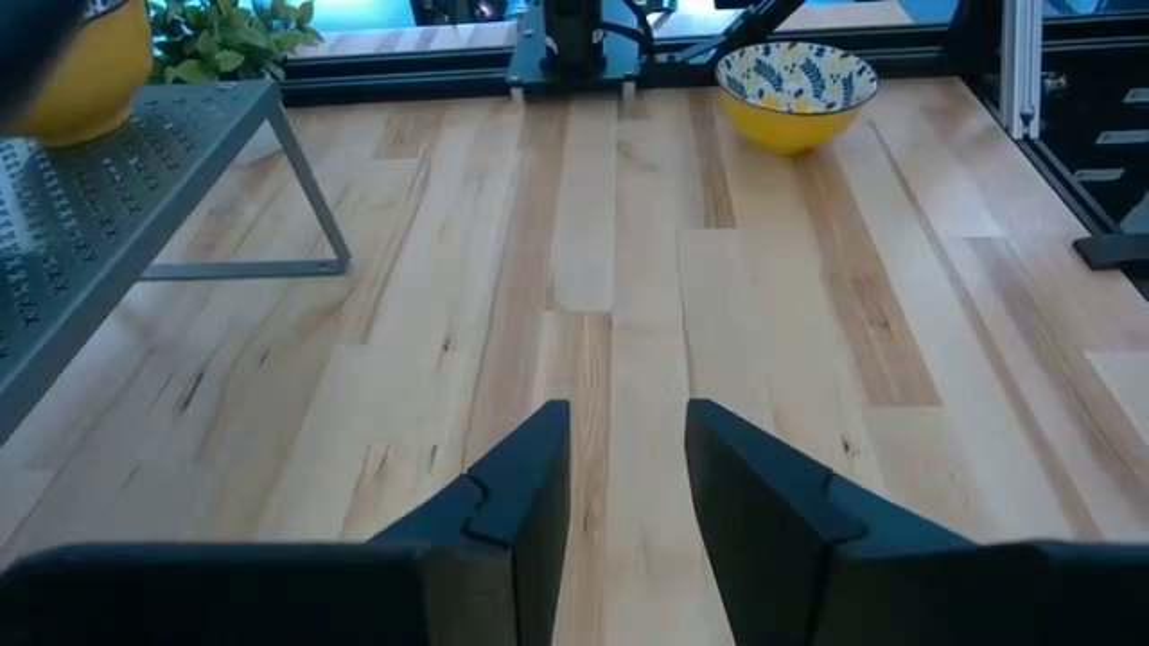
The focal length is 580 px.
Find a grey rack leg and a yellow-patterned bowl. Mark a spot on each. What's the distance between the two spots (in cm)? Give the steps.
Grey rack leg: pixel (329, 266), depth ≈ 41.5 cm
Yellow-patterned bowl: pixel (796, 87), depth ≈ 49.1 cm
Gap in the image plane ≈ 39.7 cm
Depth gap = 49.1 - 41.5 = 7.6 cm
Total distance = √(gap in the image plane² + depth gap²) = √(39.7² + 7.6²) = 40.4 cm
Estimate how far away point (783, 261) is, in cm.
38.8
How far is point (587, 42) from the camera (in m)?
0.537
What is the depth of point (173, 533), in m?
0.290
